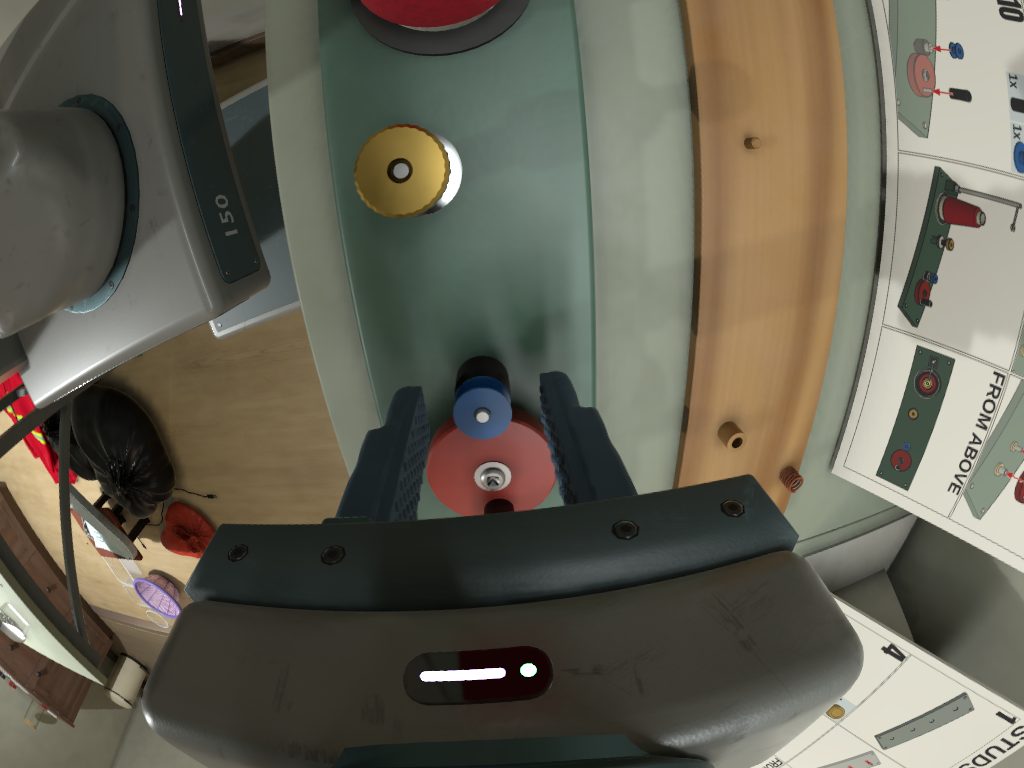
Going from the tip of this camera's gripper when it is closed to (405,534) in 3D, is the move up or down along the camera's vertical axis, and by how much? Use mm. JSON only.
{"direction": "down", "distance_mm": 19}

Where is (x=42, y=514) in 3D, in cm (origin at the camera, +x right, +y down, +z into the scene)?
(-246.2, 68.4, 125.4)

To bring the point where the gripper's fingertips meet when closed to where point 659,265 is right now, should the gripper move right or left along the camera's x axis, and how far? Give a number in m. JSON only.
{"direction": "right", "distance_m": 0.077}

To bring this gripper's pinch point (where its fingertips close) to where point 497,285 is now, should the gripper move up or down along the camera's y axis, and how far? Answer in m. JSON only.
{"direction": "up", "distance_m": 0.046}

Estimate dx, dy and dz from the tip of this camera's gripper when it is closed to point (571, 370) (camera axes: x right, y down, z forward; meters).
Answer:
(0.036, -0.013, 0.023)

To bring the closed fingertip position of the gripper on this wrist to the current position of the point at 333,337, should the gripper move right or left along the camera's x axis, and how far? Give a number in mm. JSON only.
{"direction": "left", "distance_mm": 71}

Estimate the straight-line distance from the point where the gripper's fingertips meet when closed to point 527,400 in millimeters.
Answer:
33

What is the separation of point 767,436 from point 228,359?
1.210 m

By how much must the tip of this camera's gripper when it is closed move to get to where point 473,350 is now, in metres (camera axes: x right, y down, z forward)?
(-0.005, -0.021, 0.017)

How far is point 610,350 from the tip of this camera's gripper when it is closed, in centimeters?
7.0

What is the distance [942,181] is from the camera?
0.423 ft

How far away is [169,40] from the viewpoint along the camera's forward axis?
16.4cm

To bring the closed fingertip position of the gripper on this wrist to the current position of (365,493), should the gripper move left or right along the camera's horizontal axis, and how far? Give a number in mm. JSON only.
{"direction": "left", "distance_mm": 25}

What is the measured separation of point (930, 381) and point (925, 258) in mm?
70

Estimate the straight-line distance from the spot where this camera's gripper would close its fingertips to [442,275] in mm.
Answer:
52

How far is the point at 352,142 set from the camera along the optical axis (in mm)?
140

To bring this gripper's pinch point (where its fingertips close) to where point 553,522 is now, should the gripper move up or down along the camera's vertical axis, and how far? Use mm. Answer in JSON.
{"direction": "down", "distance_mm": 17}

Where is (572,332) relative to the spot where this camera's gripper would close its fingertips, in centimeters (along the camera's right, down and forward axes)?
(3.6, -2.8, 1.6)

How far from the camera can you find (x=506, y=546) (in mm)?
68

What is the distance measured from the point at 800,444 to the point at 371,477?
9.52 inches
